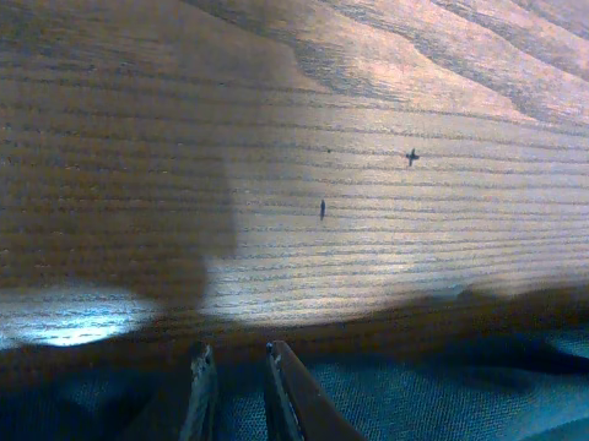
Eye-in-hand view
Lateral offset direction of the garment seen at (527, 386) relative to the TCP: left or right? -> right
The garment relative to the end effector axis, up/down, as seen from the wrist camera? Report lengths in millimetres. Leave out the unit. Positive means down. -> +54
How far ahead, along the approach direction, is the garment from the gripper fingers? Report lengths in millimetres. Leave out the unit. -> 39
